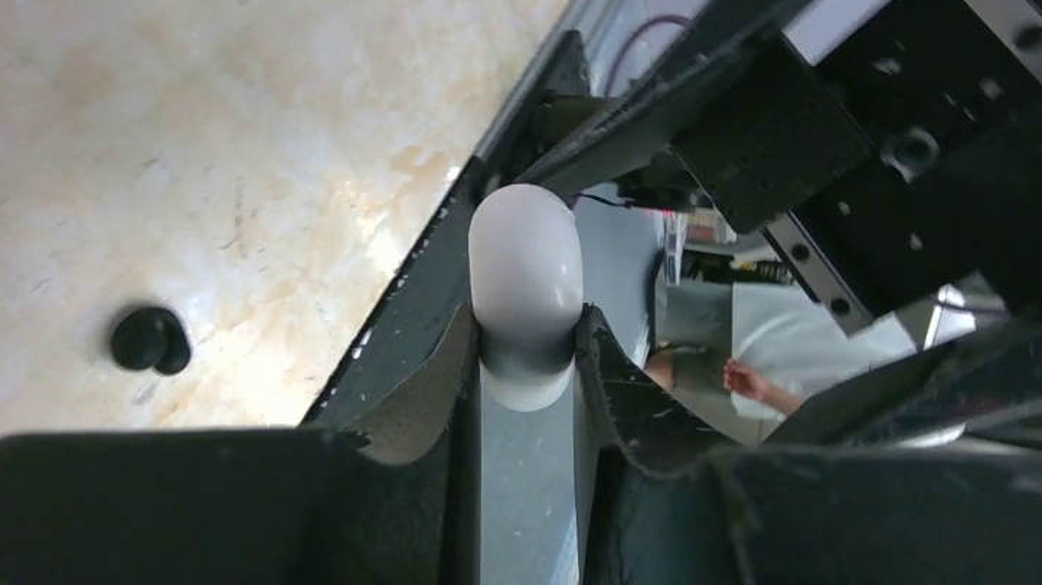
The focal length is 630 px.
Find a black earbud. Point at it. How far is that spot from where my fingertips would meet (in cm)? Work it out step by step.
Where the fingertips would meet: pixel (533, 320), depth: about 14.9 cm
Black earbud: pixel (147, 336), depth: about 19.9 cm
Forward = object depth - fingertip depth = 19.9 - 14.9 = 5.0 cm
Right of the fingertips: about -12.4 cm
Down from the fingertips: about 1.2 cm
Straight-line distance = sqrt(forward^2 + right^2 + down^2) = sqrt(5.0^2 + (-12.4)^2 + 1.2^2) = 13.4 cm
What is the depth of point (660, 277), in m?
0.923
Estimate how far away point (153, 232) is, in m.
0.207
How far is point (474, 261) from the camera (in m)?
0.129
